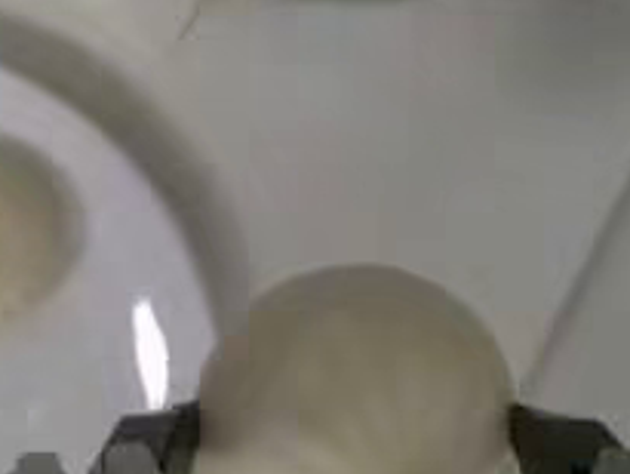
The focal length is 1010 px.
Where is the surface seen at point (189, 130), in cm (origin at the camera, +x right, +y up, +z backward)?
(-6.3, 5.3, -49.7)

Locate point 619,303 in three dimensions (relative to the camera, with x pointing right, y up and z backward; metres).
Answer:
(0.160, -0.034, -0.532)

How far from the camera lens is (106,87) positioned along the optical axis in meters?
0.482

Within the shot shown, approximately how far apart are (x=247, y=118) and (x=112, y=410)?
160mm

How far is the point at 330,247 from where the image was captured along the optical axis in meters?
0.529

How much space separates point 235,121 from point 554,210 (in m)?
0.190

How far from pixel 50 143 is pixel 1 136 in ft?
0.074

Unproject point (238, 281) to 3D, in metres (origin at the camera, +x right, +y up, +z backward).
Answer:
(-0.039, -0.022, -0.516)

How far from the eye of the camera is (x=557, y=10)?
0.548m

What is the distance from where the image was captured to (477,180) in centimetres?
54.8

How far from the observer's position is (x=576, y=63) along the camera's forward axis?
556mm

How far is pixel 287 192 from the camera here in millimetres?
517

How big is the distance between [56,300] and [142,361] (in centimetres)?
5.3

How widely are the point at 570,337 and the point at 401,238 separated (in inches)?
4.08

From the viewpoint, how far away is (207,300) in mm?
511

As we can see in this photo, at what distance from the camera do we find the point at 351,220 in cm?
52.9

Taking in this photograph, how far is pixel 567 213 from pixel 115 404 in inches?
10.53

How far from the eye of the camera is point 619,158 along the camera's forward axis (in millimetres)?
572
